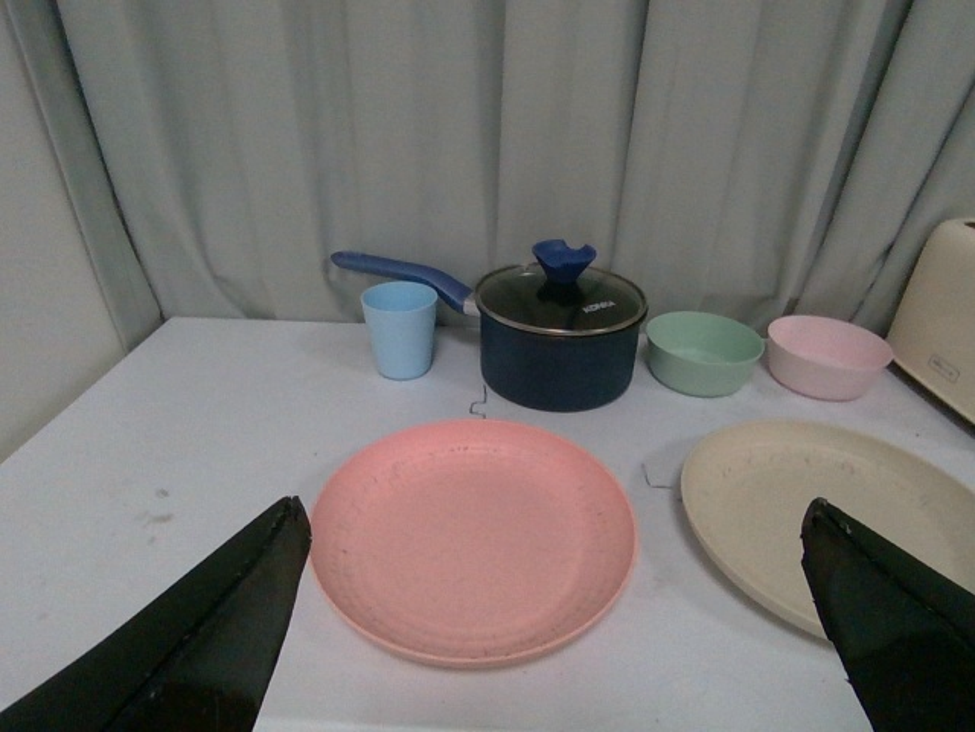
[request] Distance the end effector must still advance to draw even with the pink plate near <476, 542>? Measure in inches.
[reply] 9.7 inches from the fingertips.
[request] Please state the horizontal and vertical adjustment that aligns the gripper's axis with the pink plate near <476, 542>. Measure in inches.
[reply] 0.6 inches left and 10.1 inches down, then it's aligned.
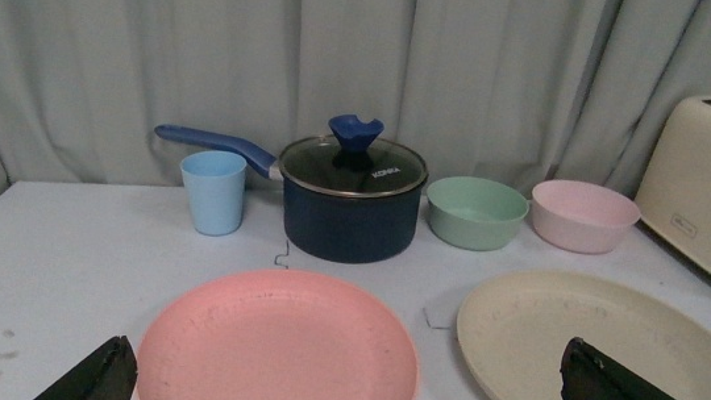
[request] Distance the end effector must still advance to draw even with the pink plate near <279, 375>? Measure in inches.
[reply] 9.7 inches from the fingertips.
[request] Please state the horizontal and vertical adjustment that aligns the gripper's axis with the pink plate near <279, 375>. Measure in inches.
[reply] 0.6 inches left and 10.1 inches down, then it's aligned.
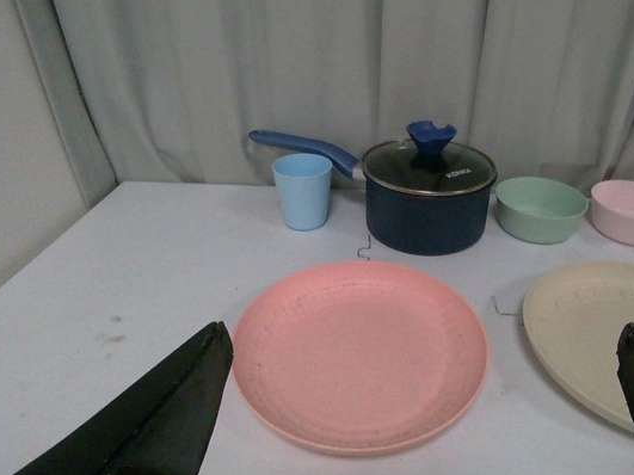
[request] Distance the end effector must still advance to draw even with the pink plate near <362, 356>? Measure in inches.
[reply] 9.7 inches from the fingertips.
[request] Please state the horizontal and vertical adjustment that aligns the gripper's axis with the pink plate near <362, 356>. Measure in inches.
[reply] 0.6 inches left and 10.1 inches down, then it's aligned.
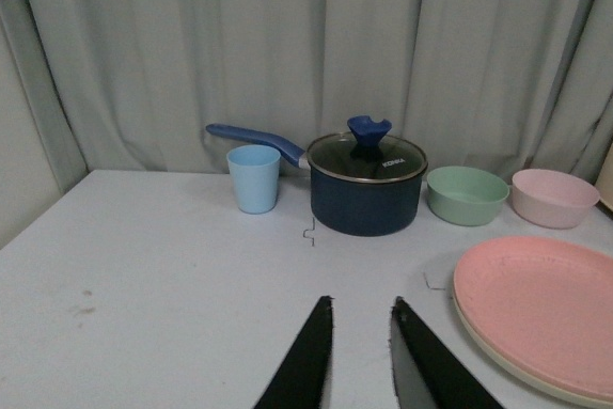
[request] Distance the end effector must still advance to draw even with the pink plate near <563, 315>? Measure in inches.
[reply] 10.1 inches from the fingertips.
[request] Please state the horizontal and vertical adjustment that aligns the gripper's axis with the pink plate. Measure in inches.
[reply] 10.1 inches right and 9.9 inches down, then it's aligned.
